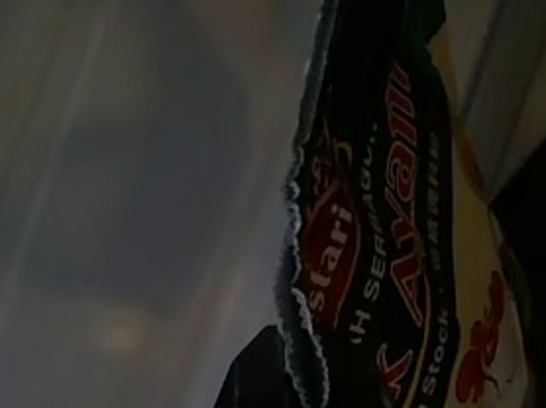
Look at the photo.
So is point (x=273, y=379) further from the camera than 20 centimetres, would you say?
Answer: no
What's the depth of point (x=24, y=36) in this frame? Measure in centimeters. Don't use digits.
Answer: twenty-eight centimetres
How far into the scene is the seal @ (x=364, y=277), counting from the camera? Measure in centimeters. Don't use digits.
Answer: eleven centimetres
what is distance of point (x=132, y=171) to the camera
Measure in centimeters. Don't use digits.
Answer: thirty-four centimetres
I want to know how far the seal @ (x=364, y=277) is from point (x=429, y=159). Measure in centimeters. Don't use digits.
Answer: three centimetres
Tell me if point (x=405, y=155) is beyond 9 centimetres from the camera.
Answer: yes
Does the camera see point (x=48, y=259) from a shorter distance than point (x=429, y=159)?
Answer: no
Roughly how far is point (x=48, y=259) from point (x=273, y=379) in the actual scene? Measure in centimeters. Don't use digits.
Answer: twenty-five centimetres
